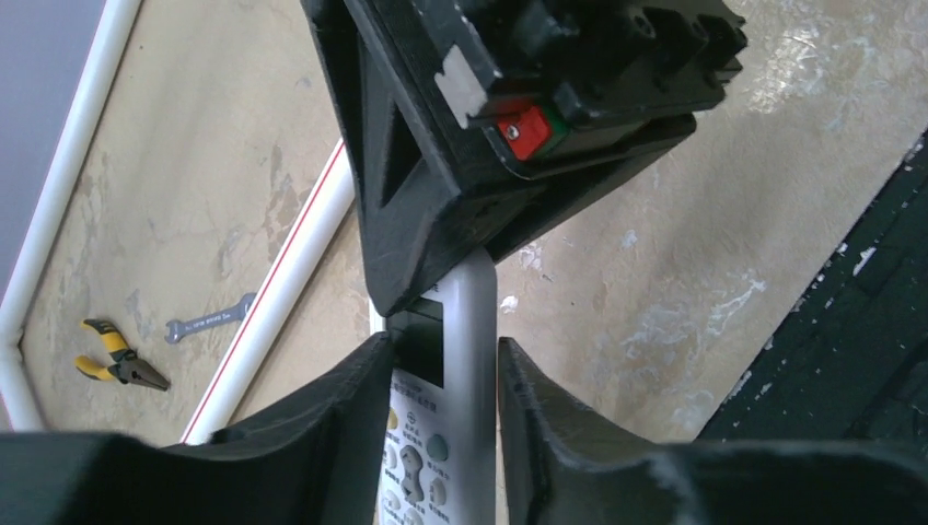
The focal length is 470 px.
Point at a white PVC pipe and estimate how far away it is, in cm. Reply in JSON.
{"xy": [329, 199], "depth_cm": 29.1}
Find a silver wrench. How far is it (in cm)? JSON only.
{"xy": [182, 328], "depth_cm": 40.8}
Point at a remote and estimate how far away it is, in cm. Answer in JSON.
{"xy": [439, 443], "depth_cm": 13.1}
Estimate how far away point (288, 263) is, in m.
0.305
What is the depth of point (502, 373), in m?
0.120
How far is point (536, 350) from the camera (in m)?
0.245
